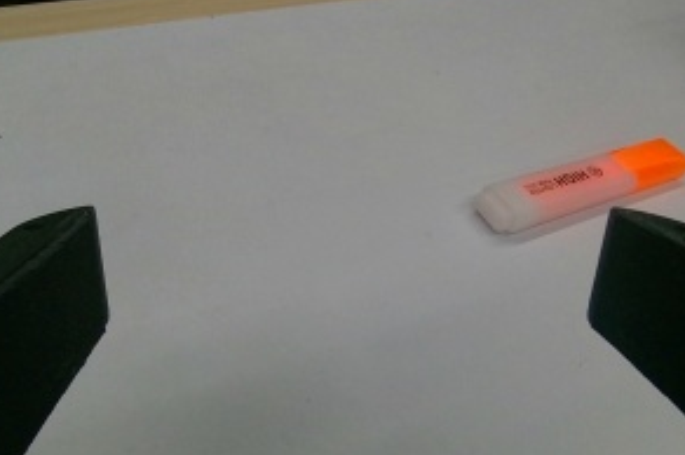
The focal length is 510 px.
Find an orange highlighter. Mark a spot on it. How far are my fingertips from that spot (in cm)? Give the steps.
Where the fingertips would meet: pixel (357, 254), depth ≈ 11.4 cm
Orange highlighter: pixel (587, 184), depth ≈ 24.2 cm
Forward = object depth − fingertip depth = 24.2 − 11.4 = 12.8 cm
Right of the fingertips ≈ 12.1 cm
Down from the fingertips ≈ -2.5 cm
Total distance = √(forward² + right² + down²) = √(12.8² + 12.1² + (-2.5)²) = 17.8 cm
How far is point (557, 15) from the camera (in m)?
0.390
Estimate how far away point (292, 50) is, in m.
0.333
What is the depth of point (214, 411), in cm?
17.2
